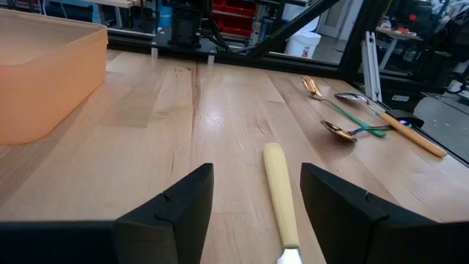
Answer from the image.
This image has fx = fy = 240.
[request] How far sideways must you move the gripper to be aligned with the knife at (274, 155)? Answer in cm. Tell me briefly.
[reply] Probably 2.4 cm to the right.
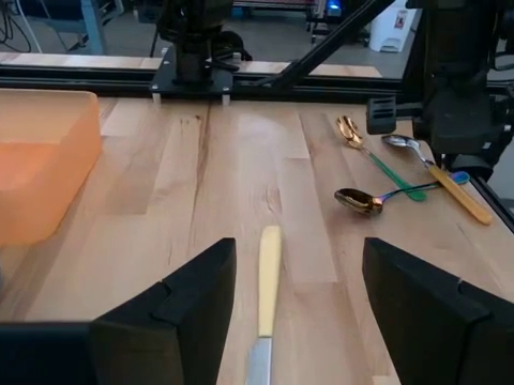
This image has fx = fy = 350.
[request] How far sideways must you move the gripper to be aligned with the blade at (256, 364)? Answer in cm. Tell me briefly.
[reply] Probably 2.0 cm to the left.
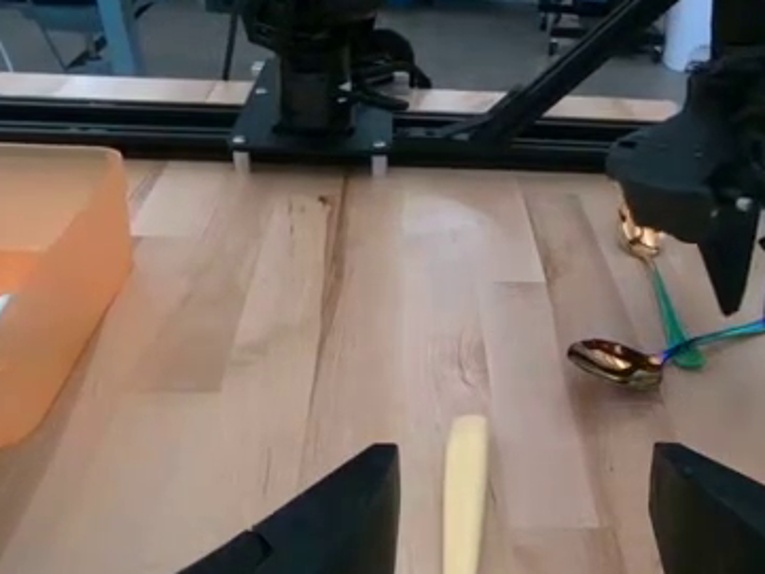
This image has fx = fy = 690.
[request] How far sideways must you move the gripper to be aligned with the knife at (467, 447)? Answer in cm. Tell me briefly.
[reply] Probably 1.0 cm to the left.
